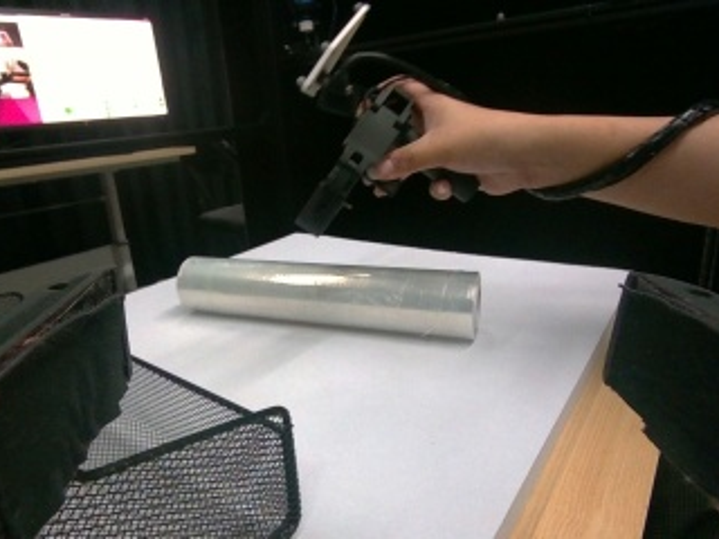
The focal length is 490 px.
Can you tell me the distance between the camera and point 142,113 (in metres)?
1.799

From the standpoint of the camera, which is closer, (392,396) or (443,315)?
(392,396)

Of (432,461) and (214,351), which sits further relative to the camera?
(214,351)

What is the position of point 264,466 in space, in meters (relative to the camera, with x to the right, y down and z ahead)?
(-0.043, 0.089, 0.217)

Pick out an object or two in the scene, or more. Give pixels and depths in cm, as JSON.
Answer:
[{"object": "roll", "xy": [329, 297], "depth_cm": 45.3}]

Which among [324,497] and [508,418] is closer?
[324,497]

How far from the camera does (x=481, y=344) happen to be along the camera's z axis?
430 millimetres

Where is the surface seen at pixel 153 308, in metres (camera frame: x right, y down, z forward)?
(-0.237, 0.045, 0.544)

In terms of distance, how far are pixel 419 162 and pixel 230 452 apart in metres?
0.263

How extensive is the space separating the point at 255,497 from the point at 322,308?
0.253 m

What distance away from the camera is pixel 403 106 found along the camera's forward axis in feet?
1.262

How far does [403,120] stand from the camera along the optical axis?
0.378m

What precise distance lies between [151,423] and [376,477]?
0.139 meters

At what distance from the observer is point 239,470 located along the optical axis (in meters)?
0.205

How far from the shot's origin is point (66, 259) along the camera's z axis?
201.3cm

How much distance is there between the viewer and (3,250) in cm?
182.8

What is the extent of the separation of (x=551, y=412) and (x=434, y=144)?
208mm

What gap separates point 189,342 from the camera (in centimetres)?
45.5
